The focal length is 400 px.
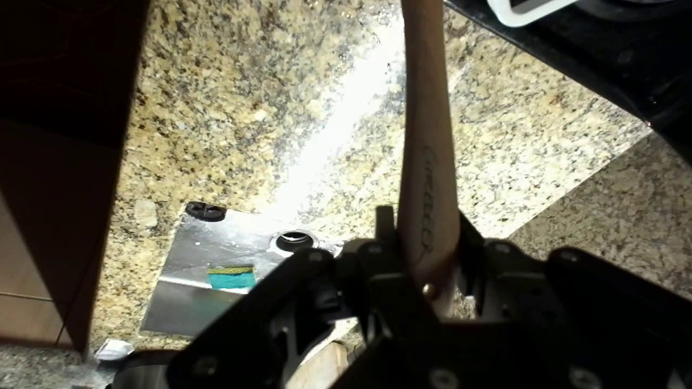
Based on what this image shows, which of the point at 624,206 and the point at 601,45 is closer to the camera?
the point at 601,45

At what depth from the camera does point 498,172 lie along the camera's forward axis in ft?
1.877

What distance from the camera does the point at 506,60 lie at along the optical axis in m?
0.434

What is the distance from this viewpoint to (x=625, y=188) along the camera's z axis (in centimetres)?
54.7

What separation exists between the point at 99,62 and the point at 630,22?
141.2cm

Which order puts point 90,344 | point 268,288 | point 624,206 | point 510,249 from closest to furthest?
point 268,288, point 510,249, point 624,206, point 90,344

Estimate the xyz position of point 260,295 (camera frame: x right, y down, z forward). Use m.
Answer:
(-0.023, 0.026, 0.102)

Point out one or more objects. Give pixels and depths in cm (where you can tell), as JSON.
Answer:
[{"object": "spoon handle", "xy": [428, 135], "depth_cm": 14.7}, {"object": "pot handle", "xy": [516, 14]}]

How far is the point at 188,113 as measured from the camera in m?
0.453

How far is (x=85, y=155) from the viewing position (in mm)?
1354

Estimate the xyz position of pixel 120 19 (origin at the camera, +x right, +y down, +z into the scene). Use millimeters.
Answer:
(-671, -521, 1170)

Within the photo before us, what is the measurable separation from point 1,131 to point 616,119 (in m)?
1.683

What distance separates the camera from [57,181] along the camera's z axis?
1263 mm

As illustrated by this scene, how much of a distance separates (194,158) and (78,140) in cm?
115.9

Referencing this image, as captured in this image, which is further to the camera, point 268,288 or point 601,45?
point 601,45

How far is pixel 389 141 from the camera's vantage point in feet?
1.675

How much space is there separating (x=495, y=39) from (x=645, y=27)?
0.128 metres

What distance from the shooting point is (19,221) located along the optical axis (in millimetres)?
1153
